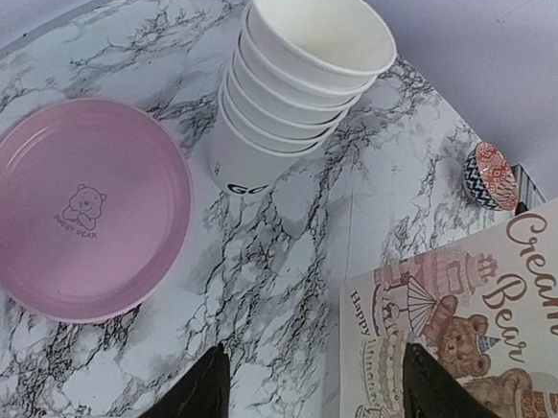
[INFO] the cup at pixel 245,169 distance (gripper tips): 176mm
